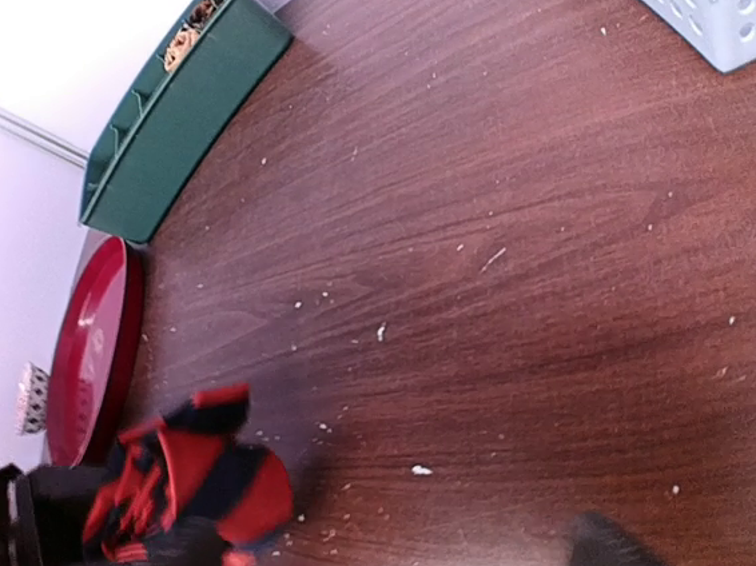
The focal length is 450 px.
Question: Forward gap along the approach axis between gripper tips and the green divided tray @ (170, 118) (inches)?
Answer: ~14.0 in

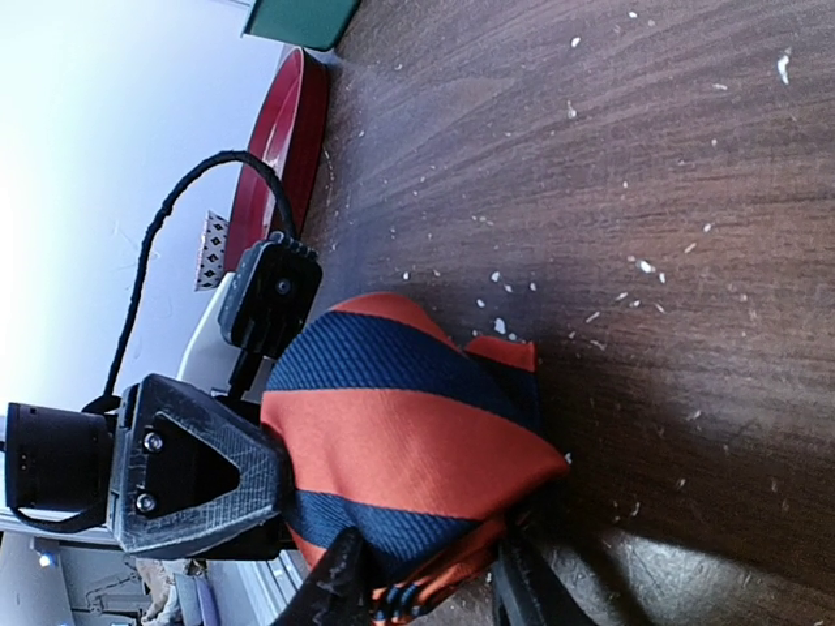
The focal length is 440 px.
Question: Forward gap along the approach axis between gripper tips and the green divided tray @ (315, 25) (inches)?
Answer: ~12.6 in

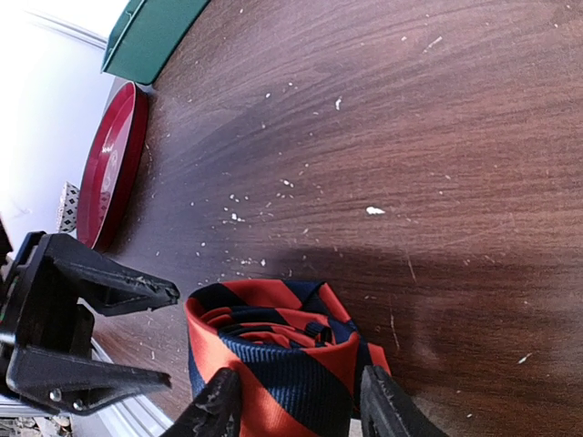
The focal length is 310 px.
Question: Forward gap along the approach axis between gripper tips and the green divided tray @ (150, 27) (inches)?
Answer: ~13.6 in

